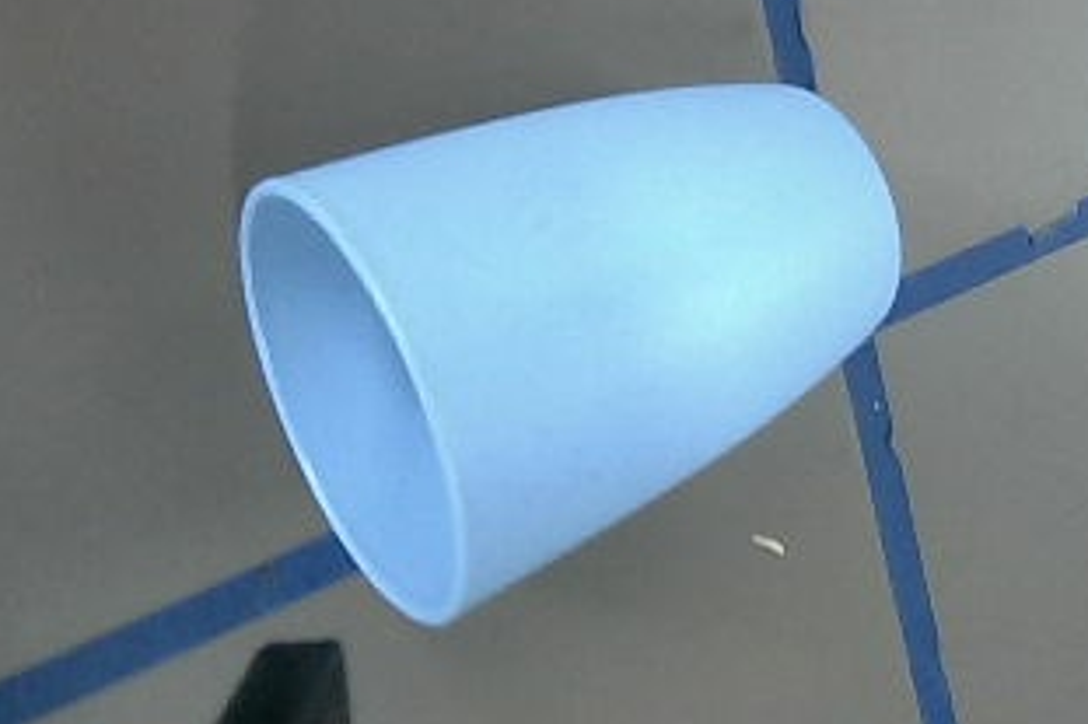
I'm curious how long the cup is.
4.6 in

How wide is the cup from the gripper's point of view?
2.7 in

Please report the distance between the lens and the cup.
9.9 in

